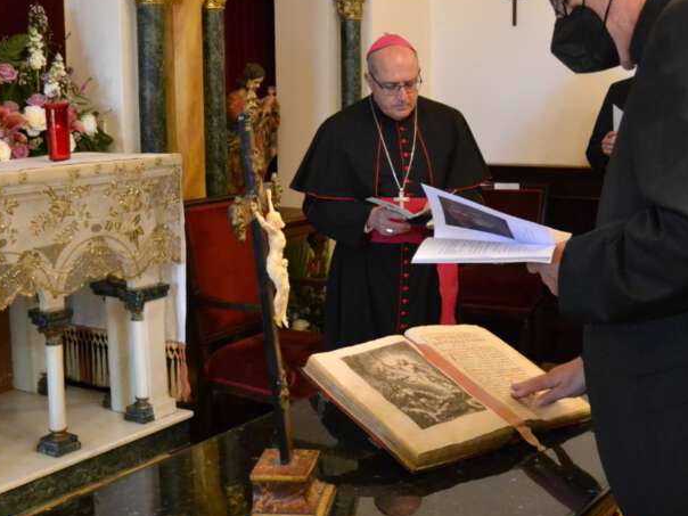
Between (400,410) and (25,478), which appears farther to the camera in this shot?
(25,478)

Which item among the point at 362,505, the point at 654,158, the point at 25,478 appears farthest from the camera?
the point at 25,478

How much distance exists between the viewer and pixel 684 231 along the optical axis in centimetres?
143

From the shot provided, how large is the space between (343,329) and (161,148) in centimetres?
135

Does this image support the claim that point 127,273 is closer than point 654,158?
No

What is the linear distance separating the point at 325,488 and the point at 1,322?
368 centimetres

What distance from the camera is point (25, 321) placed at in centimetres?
510

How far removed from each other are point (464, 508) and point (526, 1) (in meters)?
5.53

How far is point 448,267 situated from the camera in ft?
13.8

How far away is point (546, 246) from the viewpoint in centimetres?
168

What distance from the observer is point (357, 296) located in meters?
4.32

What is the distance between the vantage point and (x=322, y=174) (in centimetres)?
436

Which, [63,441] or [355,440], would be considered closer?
[355,440]

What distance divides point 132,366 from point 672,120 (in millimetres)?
3651

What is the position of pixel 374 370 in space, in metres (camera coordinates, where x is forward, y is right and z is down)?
(2.21, 0.06, 0.24)

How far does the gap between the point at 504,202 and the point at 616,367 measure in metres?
4.65

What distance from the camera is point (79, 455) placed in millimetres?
4427

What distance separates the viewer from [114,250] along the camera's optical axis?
4.40 m

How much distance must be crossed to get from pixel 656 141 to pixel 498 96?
5672 mm

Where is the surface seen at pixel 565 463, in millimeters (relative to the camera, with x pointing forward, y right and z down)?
(2061, 436, 403)

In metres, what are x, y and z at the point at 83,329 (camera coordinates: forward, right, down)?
(5.05, -1.24, 0.34)

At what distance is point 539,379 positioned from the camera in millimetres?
2210

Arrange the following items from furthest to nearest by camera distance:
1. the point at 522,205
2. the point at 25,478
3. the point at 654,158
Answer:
1. the point at 522,205
2. the point at 25,478
3. the point at 654,158
